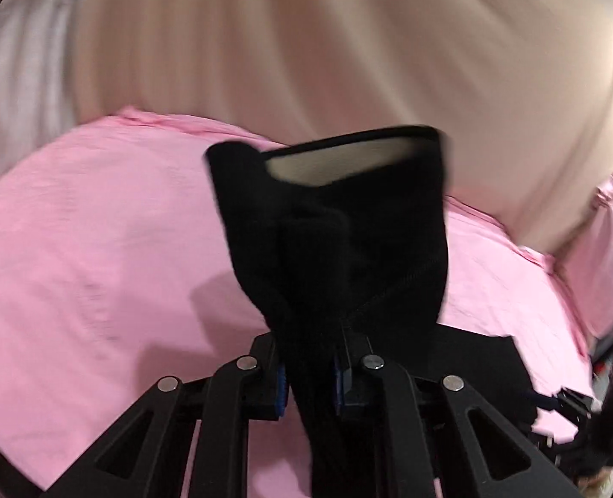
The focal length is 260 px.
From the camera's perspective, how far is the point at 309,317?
9.3cm

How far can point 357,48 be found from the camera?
1.061 ft

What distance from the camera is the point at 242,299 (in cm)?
28.3

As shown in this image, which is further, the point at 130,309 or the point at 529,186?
the point at 529,186

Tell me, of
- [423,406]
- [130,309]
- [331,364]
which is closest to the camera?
[423,406]

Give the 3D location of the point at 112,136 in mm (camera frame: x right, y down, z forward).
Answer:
(-415, -236, 403)

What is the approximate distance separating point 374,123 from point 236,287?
37.8 centimetres

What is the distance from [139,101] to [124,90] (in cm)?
4.9

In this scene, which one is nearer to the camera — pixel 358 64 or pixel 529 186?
pixel 358 64

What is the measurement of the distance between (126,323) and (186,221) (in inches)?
6.58

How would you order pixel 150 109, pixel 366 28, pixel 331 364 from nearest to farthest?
pixel 331 364 < pixel 366 28 < pixel 150 109

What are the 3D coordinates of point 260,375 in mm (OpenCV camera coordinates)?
(-15, 41, 77)

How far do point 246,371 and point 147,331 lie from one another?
7.82 inches

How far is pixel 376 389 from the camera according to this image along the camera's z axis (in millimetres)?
70

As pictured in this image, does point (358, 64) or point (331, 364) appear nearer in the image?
point (331, 364)

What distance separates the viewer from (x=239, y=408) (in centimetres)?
5.9

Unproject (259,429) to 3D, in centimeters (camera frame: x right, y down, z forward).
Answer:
(-4.3, 16.1, 19.0)

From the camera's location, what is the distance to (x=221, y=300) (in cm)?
27.3

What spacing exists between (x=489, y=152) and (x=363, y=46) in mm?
343

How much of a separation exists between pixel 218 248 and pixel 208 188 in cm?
12.7

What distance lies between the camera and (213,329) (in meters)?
0.245

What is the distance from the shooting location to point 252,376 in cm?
7.5

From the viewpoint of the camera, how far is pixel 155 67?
0.365 metres
